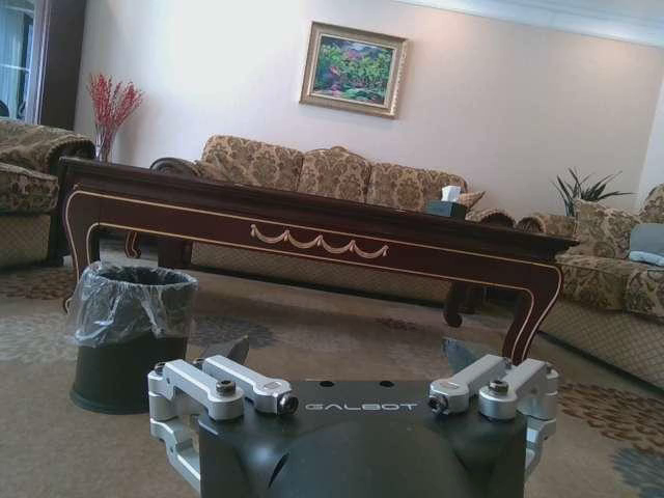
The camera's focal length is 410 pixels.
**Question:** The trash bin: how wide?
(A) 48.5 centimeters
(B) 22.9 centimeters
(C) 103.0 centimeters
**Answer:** B

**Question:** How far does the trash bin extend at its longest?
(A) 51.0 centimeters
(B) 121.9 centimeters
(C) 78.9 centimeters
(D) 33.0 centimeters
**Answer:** D

